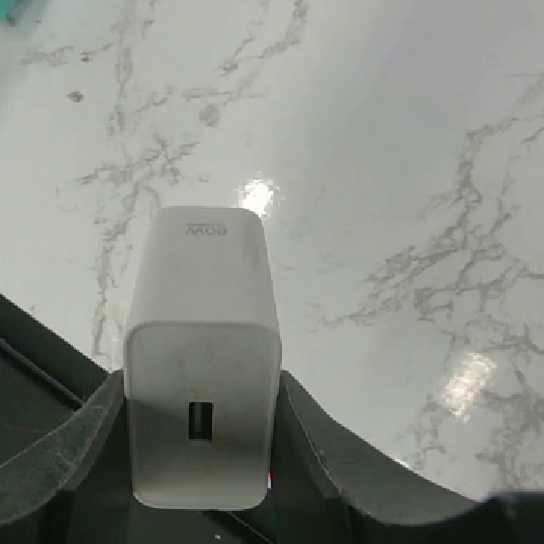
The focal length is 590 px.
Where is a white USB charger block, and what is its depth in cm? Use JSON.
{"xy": [199, 322], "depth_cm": 11.7}
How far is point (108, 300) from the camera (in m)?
0.376
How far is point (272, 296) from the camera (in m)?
0.128
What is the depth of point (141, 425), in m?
0.126
